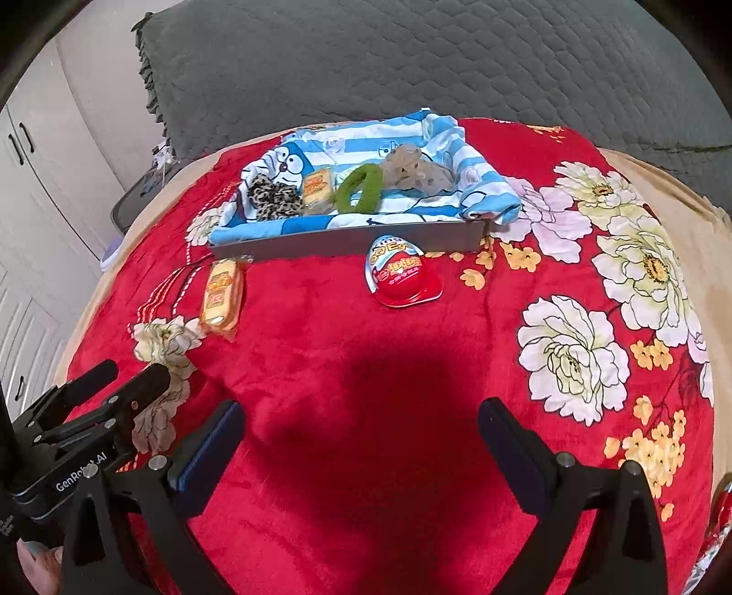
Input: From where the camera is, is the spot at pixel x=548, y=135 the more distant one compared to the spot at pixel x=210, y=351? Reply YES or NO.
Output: YES
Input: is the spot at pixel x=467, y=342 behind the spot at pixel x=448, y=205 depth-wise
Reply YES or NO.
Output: NO
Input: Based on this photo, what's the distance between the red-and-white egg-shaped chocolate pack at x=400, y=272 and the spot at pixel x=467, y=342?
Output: 74mm or so.
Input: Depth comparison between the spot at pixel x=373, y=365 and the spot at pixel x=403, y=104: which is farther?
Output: It's the spot at pixel x=403, y=104.
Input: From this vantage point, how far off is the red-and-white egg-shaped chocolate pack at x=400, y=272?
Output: That's 212mm.
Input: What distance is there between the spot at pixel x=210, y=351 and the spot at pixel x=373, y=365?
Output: They're about 162mm apart.
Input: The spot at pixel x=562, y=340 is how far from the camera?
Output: The spot at pixel x=562, y=340 sits about 179mm away.
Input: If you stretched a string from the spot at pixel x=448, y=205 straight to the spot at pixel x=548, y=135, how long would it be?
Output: Around 323mm.
